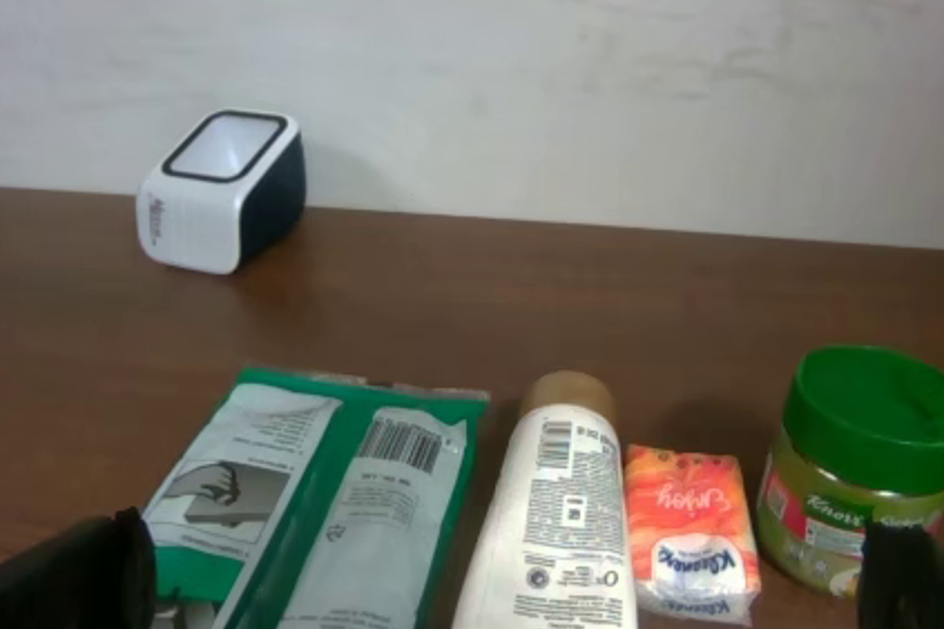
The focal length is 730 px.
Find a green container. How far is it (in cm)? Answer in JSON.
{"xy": [875, 444], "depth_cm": 25.6}
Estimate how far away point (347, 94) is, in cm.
60.4
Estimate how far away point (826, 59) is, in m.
0.544
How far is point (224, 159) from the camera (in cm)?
54.0
